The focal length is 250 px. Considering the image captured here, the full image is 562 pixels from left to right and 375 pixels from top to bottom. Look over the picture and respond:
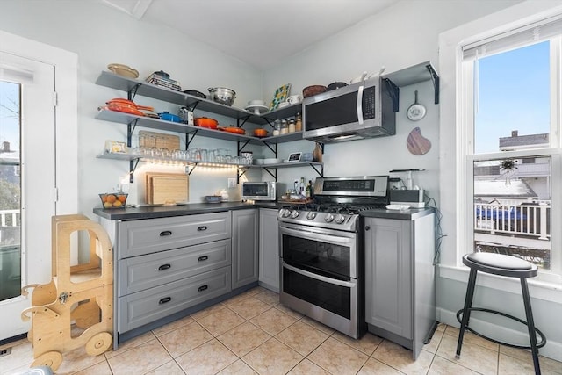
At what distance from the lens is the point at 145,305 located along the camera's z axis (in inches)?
75.2

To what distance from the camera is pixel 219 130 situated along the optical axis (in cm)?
278

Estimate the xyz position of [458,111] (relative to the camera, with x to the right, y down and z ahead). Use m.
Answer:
(1.45, -0.62, 2.03)

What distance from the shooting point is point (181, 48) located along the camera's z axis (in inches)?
110

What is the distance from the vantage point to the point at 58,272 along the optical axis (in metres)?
1.58

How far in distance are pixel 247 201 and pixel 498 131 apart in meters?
2.48

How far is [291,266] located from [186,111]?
1860mm

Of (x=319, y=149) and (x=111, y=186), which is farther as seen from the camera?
(x=319, y=149)

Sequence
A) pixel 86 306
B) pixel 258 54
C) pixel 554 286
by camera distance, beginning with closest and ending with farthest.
1. pixel 554 286
2. pixel 86 306
3. pixel 258 54

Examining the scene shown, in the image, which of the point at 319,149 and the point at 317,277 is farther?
the point at 319,149

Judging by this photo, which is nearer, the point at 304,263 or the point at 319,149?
the point at 304,263

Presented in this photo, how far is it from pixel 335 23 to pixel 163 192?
2.49 meters

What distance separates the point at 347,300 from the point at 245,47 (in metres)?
2.97

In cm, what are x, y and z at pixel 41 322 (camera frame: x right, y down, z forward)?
(-147, 83, 153)

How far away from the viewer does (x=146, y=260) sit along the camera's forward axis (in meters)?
1.91

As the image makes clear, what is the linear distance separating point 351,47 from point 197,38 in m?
1.75

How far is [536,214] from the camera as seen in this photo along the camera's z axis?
1.79m

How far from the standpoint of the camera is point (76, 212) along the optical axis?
2.10 m

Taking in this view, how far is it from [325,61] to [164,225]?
8.03ft

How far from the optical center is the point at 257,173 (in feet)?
11.4

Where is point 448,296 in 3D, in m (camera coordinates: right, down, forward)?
(1.38, 0.90, 2.06)

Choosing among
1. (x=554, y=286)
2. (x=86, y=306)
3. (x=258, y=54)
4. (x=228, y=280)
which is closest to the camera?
(x=554, y=286)

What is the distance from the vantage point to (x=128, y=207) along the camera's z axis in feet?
7.48
